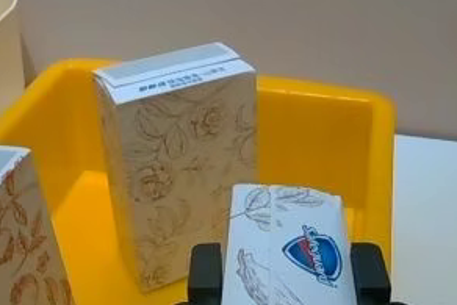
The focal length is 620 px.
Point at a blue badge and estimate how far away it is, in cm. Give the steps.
Position in the image: (312, 251)
Edges: (294, 237), (340, 270)
Size in pixels = sqrt((340 - 294)^2 + (270 - 237)^2) = 57 px
True size: about 1.5 cm
Depth = focal length * true size / size in pixels = 620 * 1.5 / 57 = 16.3 cm
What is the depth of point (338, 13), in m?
0.375
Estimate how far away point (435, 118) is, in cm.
40.3
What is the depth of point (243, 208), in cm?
17.1
